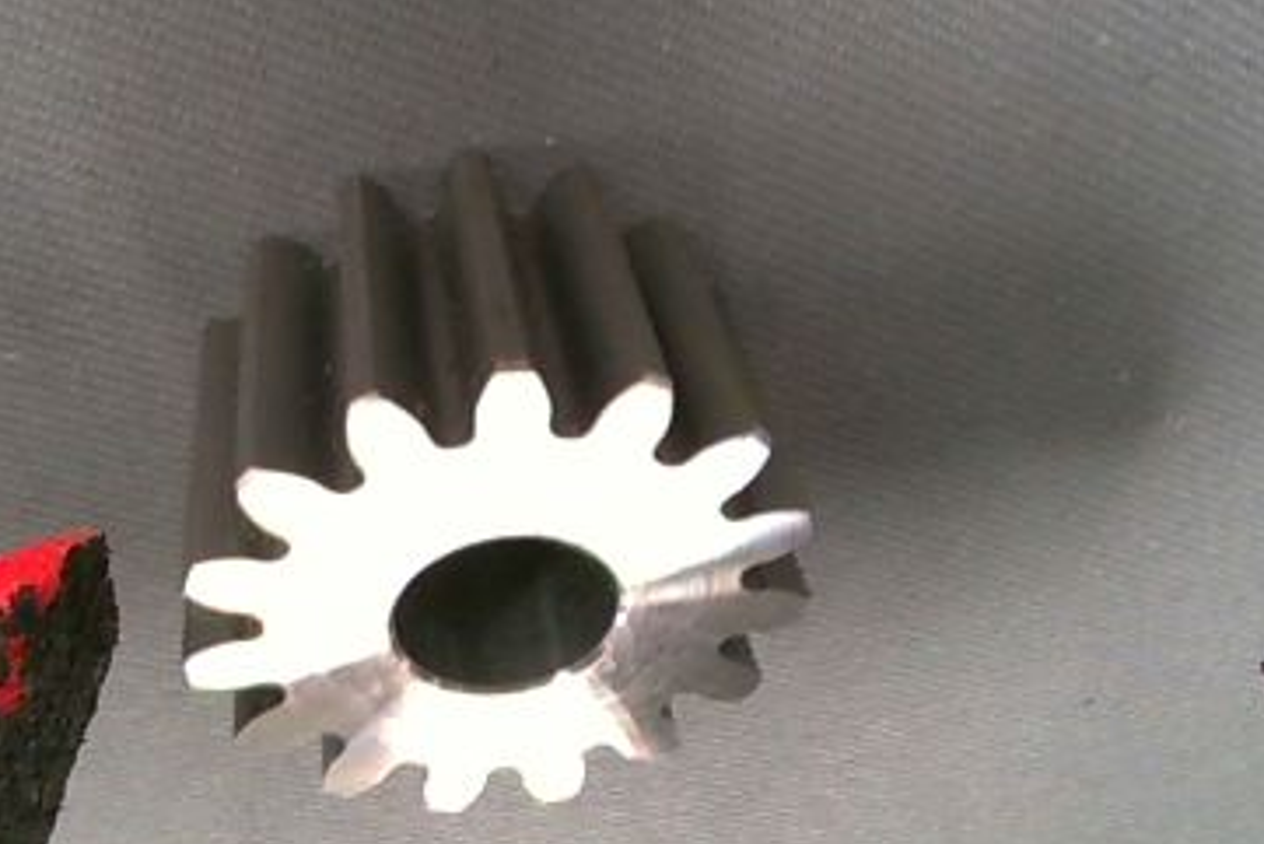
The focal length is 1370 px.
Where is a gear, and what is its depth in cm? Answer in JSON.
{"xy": [488, 513], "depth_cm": 8.5}
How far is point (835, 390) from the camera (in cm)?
11.9
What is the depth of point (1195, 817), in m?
0.173
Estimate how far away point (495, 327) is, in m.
0.083
